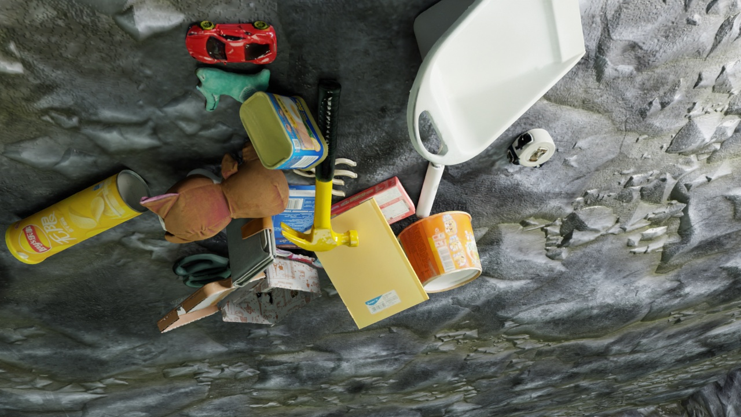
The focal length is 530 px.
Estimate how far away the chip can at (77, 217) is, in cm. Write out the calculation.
Edges: (9, 251), (147, 184)
Real size across the view: about 23.0 cm
Size in the image = sqrt((147 - 9)^2 + (251 - 184)^2) = 153 px
Distance = focal length * real size / size in the image = 530 * 23.0 / 153 = 79.7 cm
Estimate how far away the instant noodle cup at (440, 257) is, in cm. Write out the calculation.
Edges: (430, 215), (454, 288)
Real size across the view: about 14.6 cm
Size in the image = sqrt((454 - 430)^2 + (288 - 215)^2) = 77 px
Distance = focal length * real size / size in the image = 530 * 14.6 / 77 = 100.5 cm
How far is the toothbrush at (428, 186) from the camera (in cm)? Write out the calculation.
Edges: (437, 163), (421, 218)
Real size across the view: about 9.8 cm
Size in the image = sqrt((437 - 421)^2 + (218 - 163)^2) = 57 px
Distance = focal length * real size / size in the image = 530 * 9.8 / 57 = 91.1 cm
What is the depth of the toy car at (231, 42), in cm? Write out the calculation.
Edges: (185, 42), (277, 42)
Real size across the view: about 10.9 cm
Size in the image = 277 - 185 = 92 px
Distance = focal length * real size / size in the image = 530 * 10.9 / 92 = 62.8 cm
